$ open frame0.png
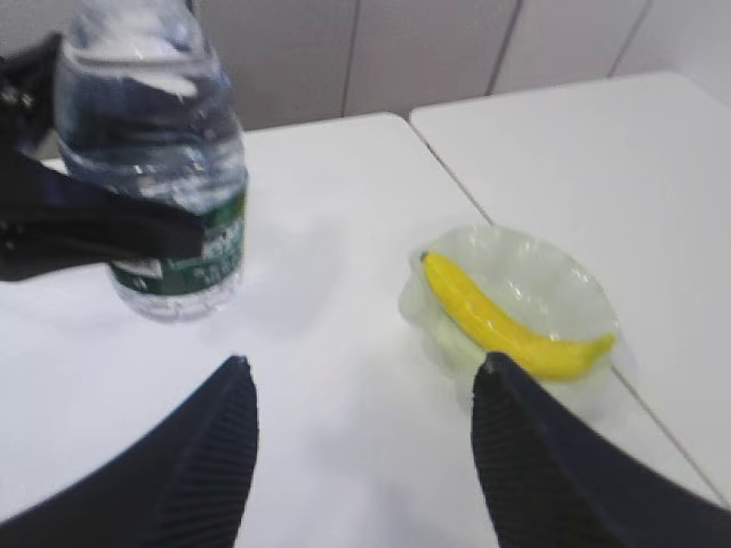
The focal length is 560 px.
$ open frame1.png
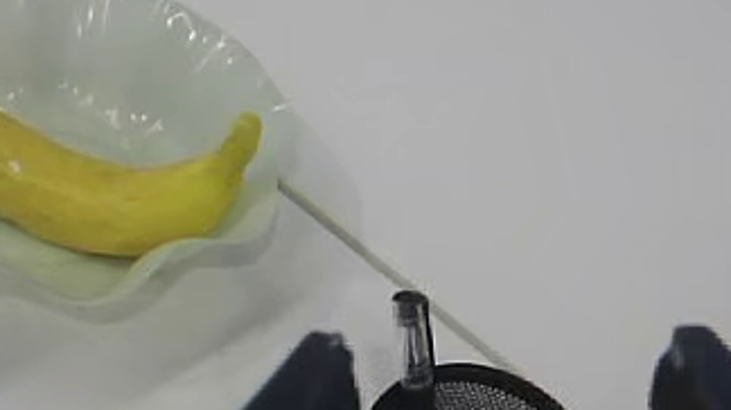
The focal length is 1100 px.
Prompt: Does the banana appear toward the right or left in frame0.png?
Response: Right.

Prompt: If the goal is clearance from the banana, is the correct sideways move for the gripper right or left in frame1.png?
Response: Right.

